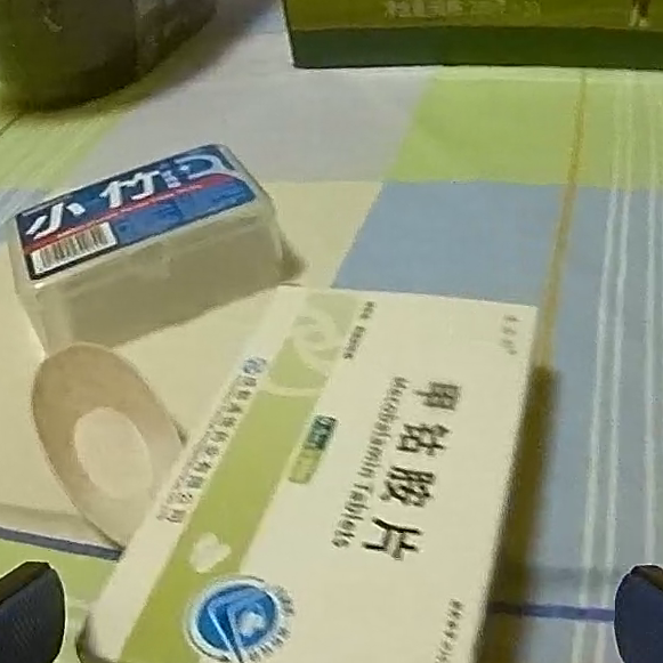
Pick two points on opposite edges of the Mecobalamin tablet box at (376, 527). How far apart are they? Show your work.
Real size ≈ 6.9 cm
Opposite edges: (168, 486), (496, 551)
Size in pixels = sqrt((496 - 168)^2 + (551 - 486)^2) = 334 px
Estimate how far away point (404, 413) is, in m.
0.190
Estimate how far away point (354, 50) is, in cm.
40.2
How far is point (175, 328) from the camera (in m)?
0.271
